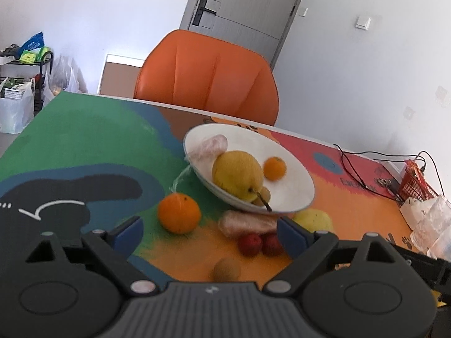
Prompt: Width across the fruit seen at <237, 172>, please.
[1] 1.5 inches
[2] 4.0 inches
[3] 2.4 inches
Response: 3

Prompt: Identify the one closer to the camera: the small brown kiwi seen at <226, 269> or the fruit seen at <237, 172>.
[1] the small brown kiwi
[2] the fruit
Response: 1

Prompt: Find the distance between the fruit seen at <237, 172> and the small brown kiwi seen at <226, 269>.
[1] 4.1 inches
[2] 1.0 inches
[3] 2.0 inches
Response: 1

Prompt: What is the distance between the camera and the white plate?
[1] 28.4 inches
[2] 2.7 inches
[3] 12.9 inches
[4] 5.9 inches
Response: 3

